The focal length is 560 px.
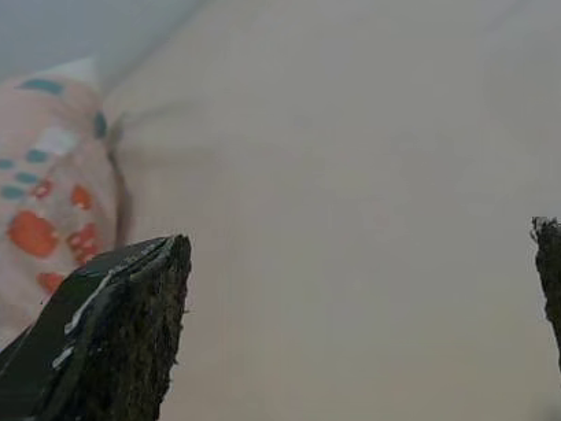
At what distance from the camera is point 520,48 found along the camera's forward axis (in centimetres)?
27.6

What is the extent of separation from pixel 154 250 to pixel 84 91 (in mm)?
488

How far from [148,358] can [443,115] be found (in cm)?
23.1

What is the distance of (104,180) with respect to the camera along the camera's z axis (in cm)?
43.5

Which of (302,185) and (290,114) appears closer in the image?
(302,185)

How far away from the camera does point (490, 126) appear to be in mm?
254

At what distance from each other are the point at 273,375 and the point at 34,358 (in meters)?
0.191

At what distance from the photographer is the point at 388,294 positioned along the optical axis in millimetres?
232

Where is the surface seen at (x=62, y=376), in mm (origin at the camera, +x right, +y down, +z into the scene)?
(-24, 18, 64)

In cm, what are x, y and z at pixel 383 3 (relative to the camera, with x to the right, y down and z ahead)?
(7.9, -15.8, 42.4)

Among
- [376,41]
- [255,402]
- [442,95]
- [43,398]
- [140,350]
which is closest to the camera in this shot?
[43,398]

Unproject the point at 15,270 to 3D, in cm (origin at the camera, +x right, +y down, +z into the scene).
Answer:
(-13.6, 3.1, 29.8)

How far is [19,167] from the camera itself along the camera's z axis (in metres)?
0.369

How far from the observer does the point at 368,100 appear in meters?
0.341

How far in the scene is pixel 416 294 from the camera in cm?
22.2

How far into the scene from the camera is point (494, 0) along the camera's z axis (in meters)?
0.322

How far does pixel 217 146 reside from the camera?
17.37 inches

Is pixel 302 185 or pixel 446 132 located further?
pixel 302 185

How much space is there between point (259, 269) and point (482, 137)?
0.132 metres

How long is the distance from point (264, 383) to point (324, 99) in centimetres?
20.3

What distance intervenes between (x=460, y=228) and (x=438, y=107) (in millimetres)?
87

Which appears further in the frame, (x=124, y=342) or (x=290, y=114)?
(x=290, y=114)

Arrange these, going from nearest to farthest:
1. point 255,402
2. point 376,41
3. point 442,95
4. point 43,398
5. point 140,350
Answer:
point 43,398
point 140,350
point 255,402
point 442,95
point 376,41
